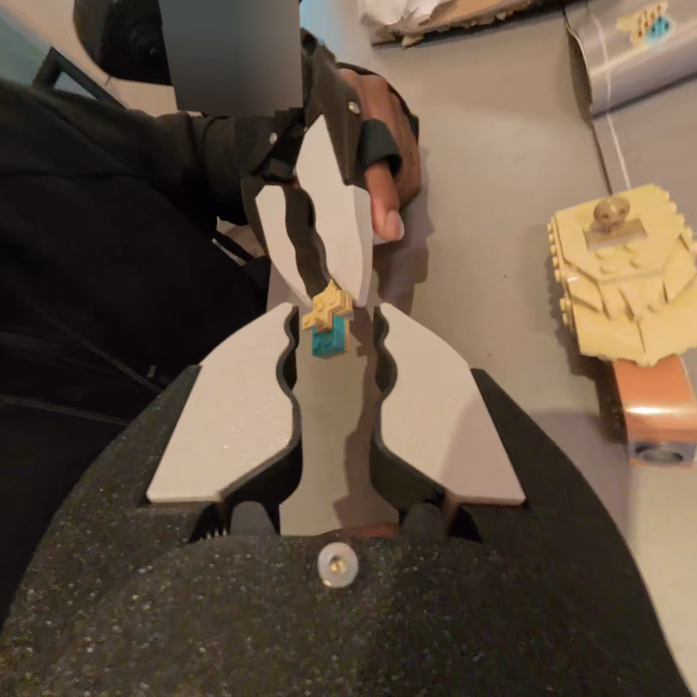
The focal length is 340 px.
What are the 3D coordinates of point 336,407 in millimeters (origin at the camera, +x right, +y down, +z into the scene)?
(-9, 39, 230)

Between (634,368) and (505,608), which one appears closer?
(505,608)

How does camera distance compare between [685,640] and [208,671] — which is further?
[685,640]

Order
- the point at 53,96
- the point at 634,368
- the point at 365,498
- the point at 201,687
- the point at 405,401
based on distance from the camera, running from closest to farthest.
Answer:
the point at 201,687, the point at 405,401, the point at 634,368, the point at 365,498, the point at 53,96

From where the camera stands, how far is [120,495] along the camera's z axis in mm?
62

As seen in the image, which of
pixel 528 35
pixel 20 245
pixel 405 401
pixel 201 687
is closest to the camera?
pixel 201 687

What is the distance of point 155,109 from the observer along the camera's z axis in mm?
2199

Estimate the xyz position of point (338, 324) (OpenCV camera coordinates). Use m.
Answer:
(-0.005, -0.012, 0.157)

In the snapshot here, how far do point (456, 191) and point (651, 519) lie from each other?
0.207m

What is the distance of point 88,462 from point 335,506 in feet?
0.537

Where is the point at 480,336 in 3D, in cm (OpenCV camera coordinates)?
(7.4, -0.7, 19.1)

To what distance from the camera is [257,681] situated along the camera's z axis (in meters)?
0.041

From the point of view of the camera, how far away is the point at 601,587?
5.5 centimetres

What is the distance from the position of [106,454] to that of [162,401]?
0.053 ft

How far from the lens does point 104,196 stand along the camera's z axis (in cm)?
28.1

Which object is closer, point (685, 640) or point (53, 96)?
point (685, 640)

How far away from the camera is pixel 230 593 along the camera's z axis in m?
0.048

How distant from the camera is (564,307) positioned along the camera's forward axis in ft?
0.428

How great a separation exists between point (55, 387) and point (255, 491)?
9.16 inches

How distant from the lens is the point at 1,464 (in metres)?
0.190

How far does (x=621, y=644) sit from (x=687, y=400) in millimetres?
86

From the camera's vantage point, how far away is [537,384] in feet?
0.551
